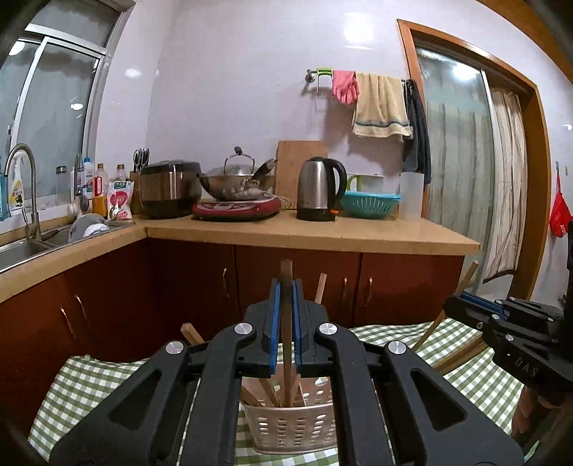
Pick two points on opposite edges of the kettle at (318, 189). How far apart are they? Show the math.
Actual size ≈ 17.5 cm
Endpoints: (297, 186), (344, 193)
Apparent size = sqrt((344 - 297)^2 + (193 - 186)^2) = 48 px
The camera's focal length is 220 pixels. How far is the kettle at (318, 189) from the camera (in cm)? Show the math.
Distance from the camera = focal length * actual size / apparent size = 220 * 17.5 / 48 = 80.2 cm
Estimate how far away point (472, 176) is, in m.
1.163
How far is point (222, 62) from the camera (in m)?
1.033
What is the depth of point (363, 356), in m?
0.061
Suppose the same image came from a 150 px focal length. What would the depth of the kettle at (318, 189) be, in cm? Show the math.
Distance from the camera = focal length * actual size / apparent size = 150 * 17.5 / 48 = 54.7 cm
